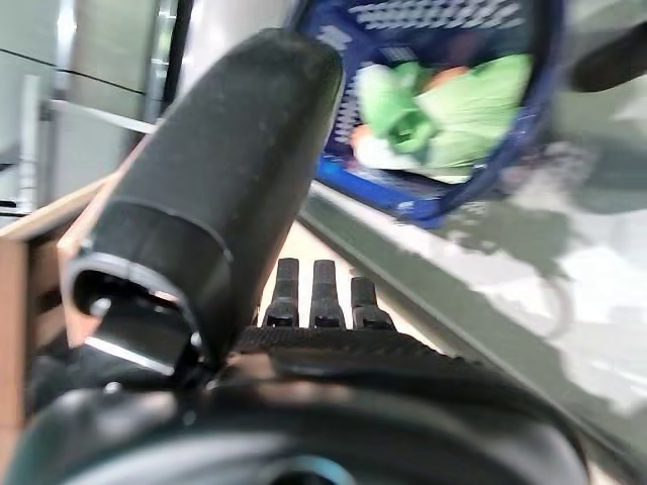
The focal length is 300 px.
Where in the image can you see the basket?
[425,207]

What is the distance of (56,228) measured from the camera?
0.664 metres
